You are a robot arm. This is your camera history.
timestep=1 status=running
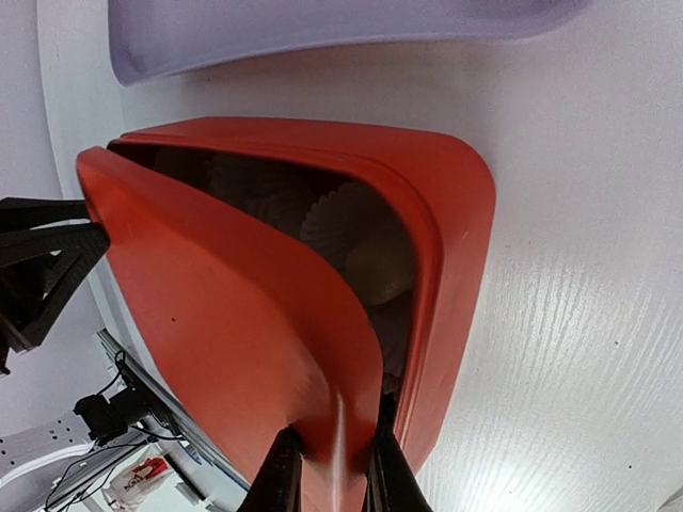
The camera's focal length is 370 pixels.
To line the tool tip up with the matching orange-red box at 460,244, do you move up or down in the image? up
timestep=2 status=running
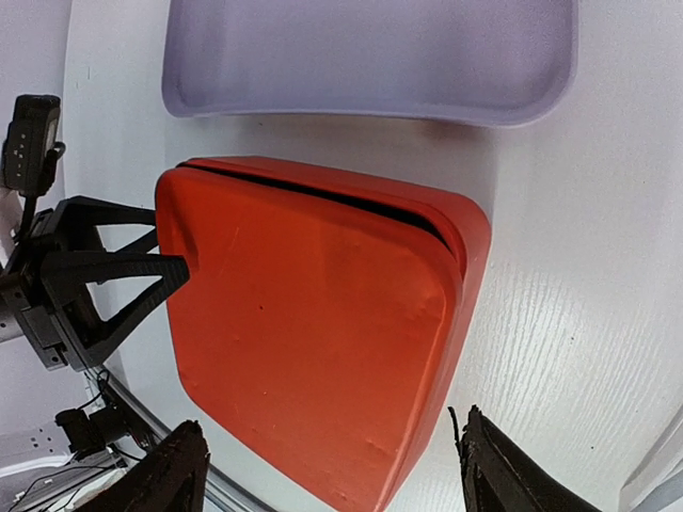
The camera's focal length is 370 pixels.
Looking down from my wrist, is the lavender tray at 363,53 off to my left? no
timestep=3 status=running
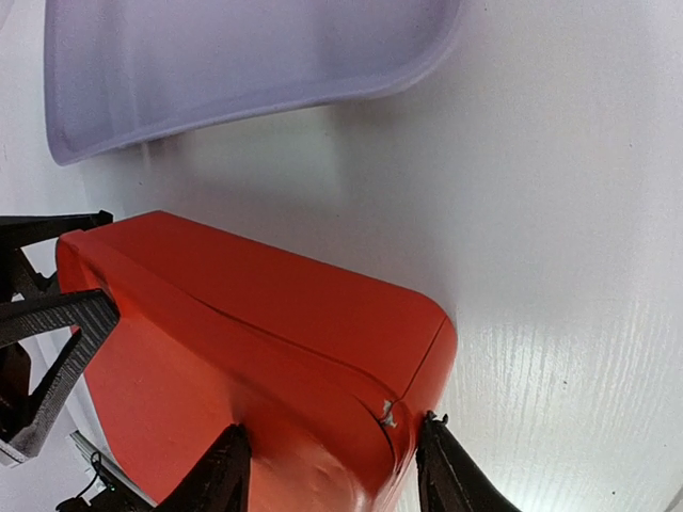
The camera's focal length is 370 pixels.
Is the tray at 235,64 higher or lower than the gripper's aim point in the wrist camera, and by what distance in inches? up 3.9 in
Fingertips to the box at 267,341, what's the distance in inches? around 1.3 in
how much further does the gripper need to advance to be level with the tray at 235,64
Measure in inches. around 3.8 in
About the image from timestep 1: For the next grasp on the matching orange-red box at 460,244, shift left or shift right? right
